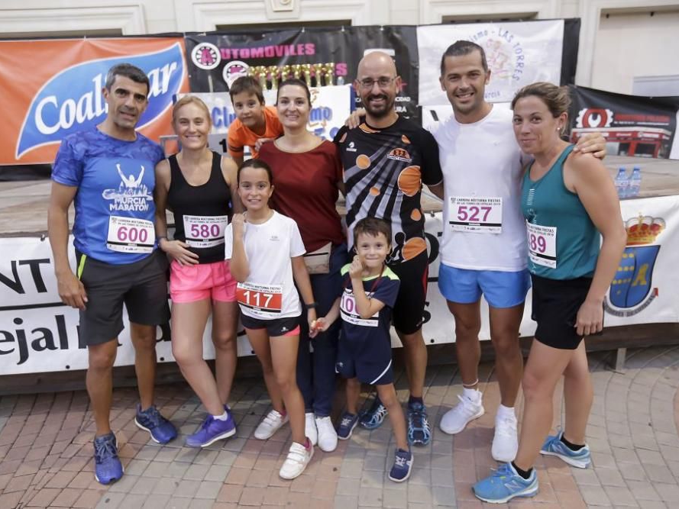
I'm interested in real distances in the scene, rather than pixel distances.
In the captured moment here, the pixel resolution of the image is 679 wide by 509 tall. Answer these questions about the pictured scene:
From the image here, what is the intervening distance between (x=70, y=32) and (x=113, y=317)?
677 cm

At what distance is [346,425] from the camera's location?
8.60 ft

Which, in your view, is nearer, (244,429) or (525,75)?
(244,429)

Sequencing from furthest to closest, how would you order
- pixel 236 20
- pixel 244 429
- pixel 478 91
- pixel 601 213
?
pixel 236 20
pixel 244 429
pixel 478 91
pixel 601 213

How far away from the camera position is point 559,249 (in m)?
1.89

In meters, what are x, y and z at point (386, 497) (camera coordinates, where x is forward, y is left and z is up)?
(2.20, -0.22, -1.15)

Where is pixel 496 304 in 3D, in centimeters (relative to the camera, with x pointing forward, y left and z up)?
(225, -75, -24)

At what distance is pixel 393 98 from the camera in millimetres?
2181

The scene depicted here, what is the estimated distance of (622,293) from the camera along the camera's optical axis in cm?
309

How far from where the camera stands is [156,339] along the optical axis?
2.70 metres

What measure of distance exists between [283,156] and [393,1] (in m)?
6.10

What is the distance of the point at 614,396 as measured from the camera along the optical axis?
2998 millimetres

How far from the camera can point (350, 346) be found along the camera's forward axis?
2.28 metres

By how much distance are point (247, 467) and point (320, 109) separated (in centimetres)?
463

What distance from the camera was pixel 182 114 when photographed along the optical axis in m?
2.21

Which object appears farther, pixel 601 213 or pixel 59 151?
pixel 59 151

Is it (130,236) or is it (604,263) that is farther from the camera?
(130,236)

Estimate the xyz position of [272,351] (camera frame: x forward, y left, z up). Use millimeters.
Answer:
(2284, 332, -479)

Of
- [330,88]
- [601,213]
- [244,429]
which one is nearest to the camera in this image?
[601,213]

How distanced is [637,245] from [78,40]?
652 cm

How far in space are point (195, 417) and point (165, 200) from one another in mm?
1395

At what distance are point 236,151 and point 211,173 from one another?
522 millimetres

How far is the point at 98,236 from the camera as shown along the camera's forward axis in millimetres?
2176
